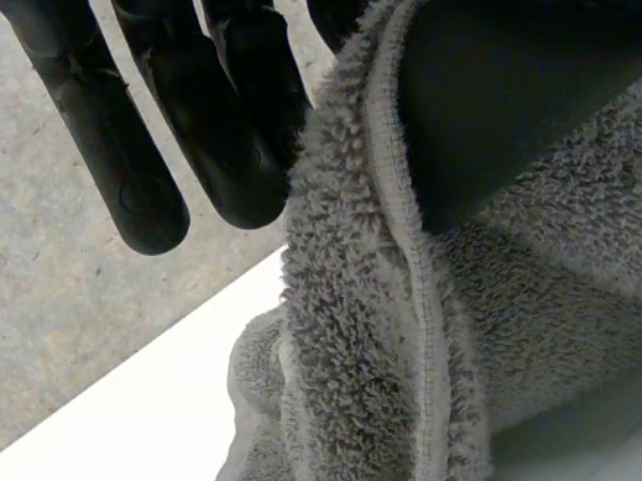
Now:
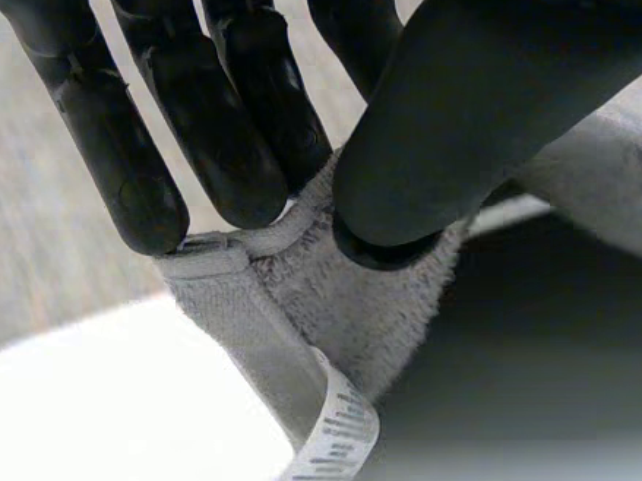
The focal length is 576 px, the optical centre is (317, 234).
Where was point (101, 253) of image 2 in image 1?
out of view
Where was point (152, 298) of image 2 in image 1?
[33, 430]
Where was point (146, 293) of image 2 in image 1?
[26, 425]
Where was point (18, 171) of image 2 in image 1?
out of view
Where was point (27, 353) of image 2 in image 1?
out of view
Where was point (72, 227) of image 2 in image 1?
out of view
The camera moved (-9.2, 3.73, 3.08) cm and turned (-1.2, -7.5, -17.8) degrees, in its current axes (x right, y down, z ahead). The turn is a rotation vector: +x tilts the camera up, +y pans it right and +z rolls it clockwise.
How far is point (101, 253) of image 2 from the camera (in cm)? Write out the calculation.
Match in image 1: out of view, so can't triangulate
Depth by eye ≈ 61.6 cm
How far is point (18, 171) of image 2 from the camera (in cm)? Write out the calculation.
Match in image 1: out of view, so can't triangulate
Depth by eye ≈ 58.8 cm
